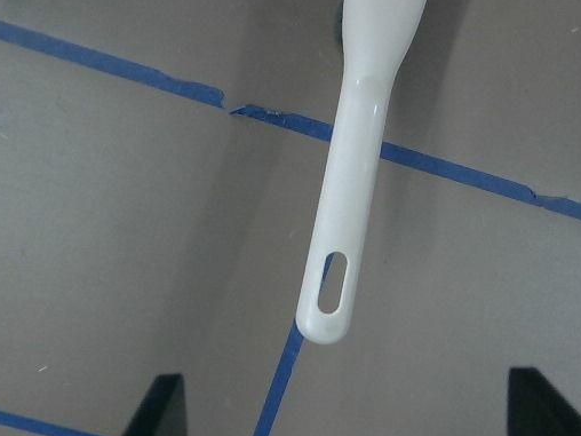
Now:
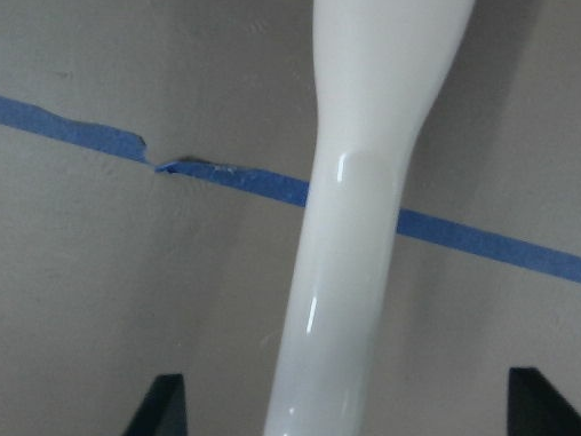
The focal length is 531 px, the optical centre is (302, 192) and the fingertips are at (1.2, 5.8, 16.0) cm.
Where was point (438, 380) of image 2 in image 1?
[404, 262]
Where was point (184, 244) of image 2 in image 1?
[243, 163]
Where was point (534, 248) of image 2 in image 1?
[464, 169]
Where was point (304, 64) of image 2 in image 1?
[325, 47]
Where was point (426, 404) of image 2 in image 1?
[396, 280]
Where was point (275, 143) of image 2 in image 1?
[305, 96]
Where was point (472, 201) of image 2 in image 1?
[425, 137]
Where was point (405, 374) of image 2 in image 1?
[383, 257]
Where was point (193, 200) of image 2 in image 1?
[251, 134]
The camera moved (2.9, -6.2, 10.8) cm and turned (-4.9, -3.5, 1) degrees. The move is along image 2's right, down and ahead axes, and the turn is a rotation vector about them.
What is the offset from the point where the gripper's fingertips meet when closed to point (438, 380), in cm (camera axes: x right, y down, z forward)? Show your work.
Match in image 1: (404, 262)
Lens distortion: small
Corrected for the turn = (404, 262) rotated by (4.9, 3.5, -1) degrees = (438, 215)
Disparity in y = 215 - 380 = -165 px
Pixels from centre = 215 - 192 = 23 px
Depth = (focal length * move down - pixels from centre * move ahead) / disparity = (531 * (-6.2) - 23 * 10.8) / (-165) = (-3292.2 - 248.4) / (-165) = -3540.6 / (-165) = 21.5 cm
Right of the camera = (x - centre x) * depth / focal length = (438 - 302) * 21.5 / 531 = 5.5 cm
Down from the camera = (y - centre y) * depth / focal length = (380 - 192) * 21.5 / 531 = 7.6 cm
Offset = (right, down, depth) - fingertips = (5.5, 7.6, 21.5) - (1.2, 5.8, 16.0) = (4.3, 1.8, 5.5) cm
If I closed now, would that point be between the fingertips? no
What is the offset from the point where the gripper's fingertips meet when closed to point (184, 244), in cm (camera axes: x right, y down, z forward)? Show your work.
Match in image 1: (243, 163)
Lens distortion: small
Corrected for the turn = (243, 163) rotated by (4.9, 3.5, -1) degrees = (274, 118)
Disparity in y = 118 - 244 = -126 px
Pixels from centre = 118 - 192 = -74 px
Depth = (focal length * move down - pixels from centre * move ahead) / disparity = (531 * (-6.2) - (-74) * 10.8) / (-126) = (-3292.2 - (-799.2)) / (-126) = -2493 / (-126) = 19.8 cm
Right of the camera = (x - centre x) * depth / focal length = (184 - 302) * 19.8 / 531 = -4.4 cm
Down from the camera = (y - centre y) * depth / focal length = (244 - 192) * 19.8 / 531 = 1.9 cm
Offset = (right, down, depth) - fingertips = (-4.4, 1.9, 19.8) - (1.2, 5.8, 16.0) = (-5.6, -3.9, 3.8) cm
If I closed now, would that point be between the fingertips? no
